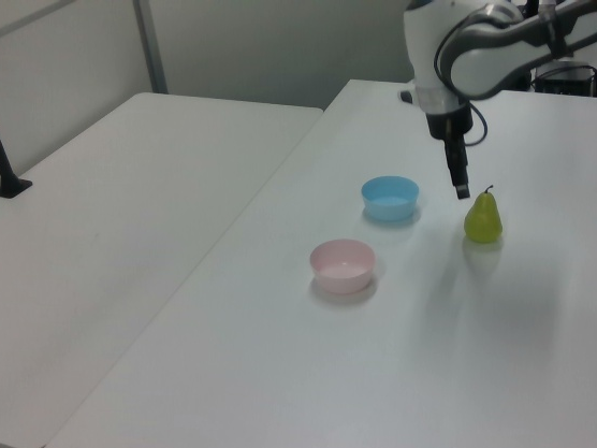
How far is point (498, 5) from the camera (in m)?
0.97
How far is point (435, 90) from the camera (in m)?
1.05
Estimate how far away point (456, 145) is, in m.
1.11
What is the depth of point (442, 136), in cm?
111.0
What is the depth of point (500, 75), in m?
0.91
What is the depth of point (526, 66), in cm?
89.7
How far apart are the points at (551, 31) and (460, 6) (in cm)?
16.8
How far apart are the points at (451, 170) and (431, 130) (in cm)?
7.9
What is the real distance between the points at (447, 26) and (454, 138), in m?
0.19
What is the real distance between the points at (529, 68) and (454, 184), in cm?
26.4
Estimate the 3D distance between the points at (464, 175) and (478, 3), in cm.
27.3
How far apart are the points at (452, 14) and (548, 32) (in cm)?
17.1
